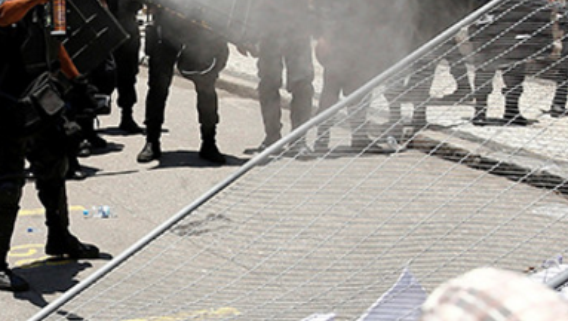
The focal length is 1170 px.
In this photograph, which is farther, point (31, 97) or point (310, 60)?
point (310, 60)

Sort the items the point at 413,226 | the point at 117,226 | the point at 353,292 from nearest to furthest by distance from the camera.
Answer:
the point at 353,292 → the point at 413,226 → the point at 117,226

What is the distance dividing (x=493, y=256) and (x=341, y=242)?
79 centimetres

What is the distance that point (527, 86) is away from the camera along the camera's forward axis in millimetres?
6534

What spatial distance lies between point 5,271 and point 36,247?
33.6 inches

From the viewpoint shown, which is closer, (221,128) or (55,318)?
(55,318)

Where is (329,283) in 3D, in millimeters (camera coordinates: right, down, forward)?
(193, 516, 4922)

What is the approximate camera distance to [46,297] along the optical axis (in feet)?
19.5

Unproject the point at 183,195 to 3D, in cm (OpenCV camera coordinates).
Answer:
(-70, 24, 818)

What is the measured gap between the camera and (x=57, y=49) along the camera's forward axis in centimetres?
647

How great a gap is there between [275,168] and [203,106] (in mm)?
2426

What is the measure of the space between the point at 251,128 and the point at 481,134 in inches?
163

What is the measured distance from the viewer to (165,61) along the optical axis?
9399 mm

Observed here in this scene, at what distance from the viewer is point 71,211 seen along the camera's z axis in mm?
7727

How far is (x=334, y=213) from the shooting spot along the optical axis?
641 cm

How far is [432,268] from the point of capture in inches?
203

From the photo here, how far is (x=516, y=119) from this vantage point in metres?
6.43

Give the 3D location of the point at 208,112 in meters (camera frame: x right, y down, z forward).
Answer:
(-0.59, -0.37, 9.23)

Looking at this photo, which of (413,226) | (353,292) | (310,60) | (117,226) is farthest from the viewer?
(310,60)

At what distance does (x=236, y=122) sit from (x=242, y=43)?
187 cm

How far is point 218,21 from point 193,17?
0.20 metres

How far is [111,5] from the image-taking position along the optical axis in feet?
30.8
